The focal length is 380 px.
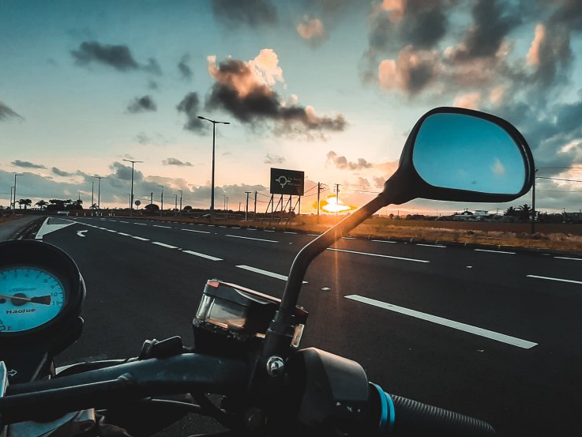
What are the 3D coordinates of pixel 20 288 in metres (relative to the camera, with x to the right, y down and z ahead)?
(-1.00, 0.26, 1.40)

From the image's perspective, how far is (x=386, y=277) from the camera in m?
7.33

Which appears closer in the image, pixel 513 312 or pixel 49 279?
pixel 49 279

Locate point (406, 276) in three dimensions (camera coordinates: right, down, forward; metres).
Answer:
(2.24, 1.13, 7.54)

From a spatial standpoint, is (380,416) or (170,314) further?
(170,314)

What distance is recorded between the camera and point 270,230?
27.1m

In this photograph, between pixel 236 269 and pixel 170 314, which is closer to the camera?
pixel 170 314

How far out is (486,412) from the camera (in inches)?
95.7

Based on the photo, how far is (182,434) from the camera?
2.16 meters

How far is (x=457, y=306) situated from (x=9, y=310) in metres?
5.04

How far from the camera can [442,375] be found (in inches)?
117

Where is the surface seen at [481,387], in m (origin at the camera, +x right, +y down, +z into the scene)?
(1.37, 1.22, 2.79)

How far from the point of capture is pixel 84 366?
3.49ft

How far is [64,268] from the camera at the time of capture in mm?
1405

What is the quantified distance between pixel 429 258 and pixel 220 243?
24.2ft

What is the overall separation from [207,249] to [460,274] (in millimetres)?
7465

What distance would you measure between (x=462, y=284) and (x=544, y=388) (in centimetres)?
407

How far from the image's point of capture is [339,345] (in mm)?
3574

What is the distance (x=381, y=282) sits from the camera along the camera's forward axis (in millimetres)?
6837

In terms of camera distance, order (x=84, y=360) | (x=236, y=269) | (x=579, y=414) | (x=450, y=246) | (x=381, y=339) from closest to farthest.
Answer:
(x=84, y=360)
(x=579, y=414)
(x=381, y=339)
(x=236, y=269)
(x=450, y=246)

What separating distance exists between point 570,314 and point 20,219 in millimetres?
61905

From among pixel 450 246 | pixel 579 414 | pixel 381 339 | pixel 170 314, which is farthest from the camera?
pixel 450 246

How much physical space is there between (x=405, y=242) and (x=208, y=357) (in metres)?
16.7
